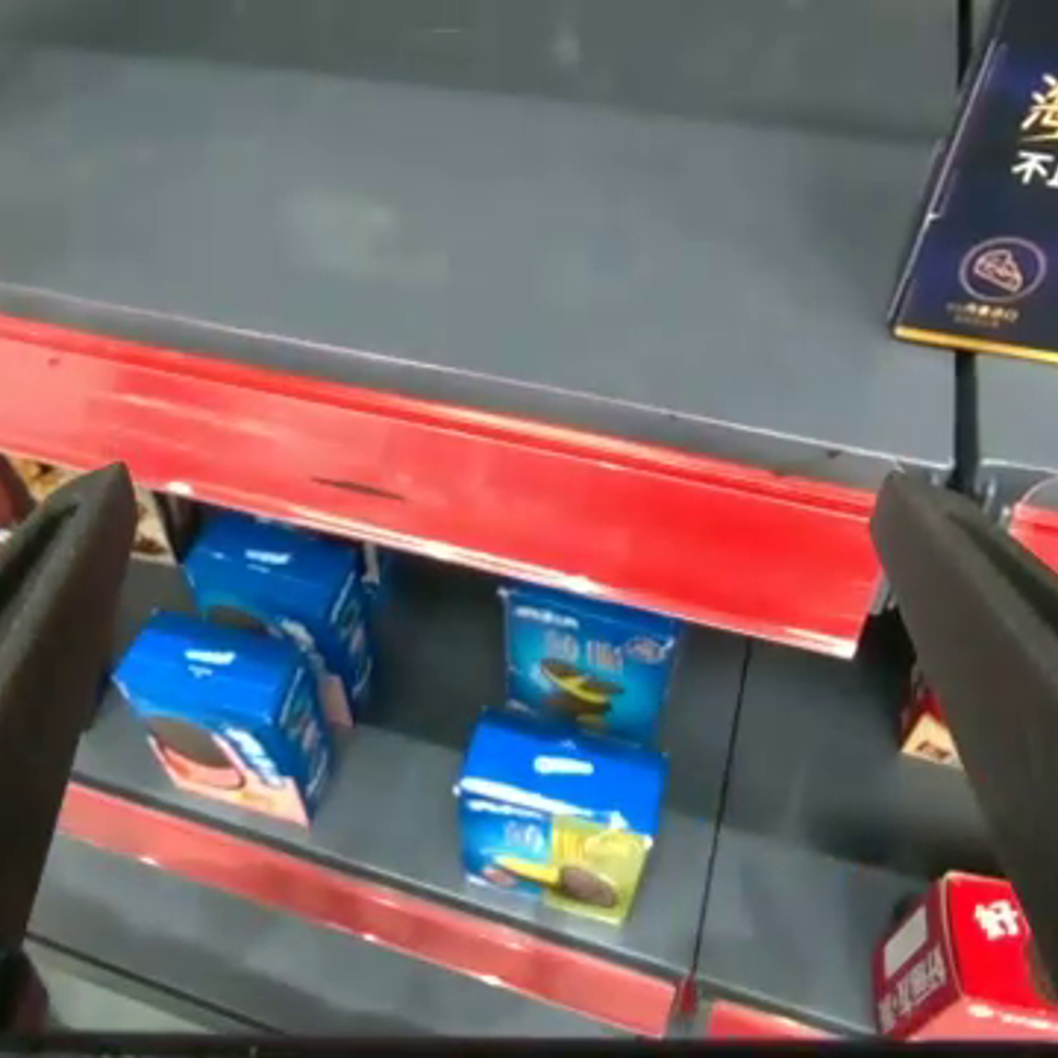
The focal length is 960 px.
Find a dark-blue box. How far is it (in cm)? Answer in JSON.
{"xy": [586, 645], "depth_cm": 55.6}
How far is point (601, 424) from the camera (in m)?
0.234
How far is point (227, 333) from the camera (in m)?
0.257
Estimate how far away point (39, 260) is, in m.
0.283
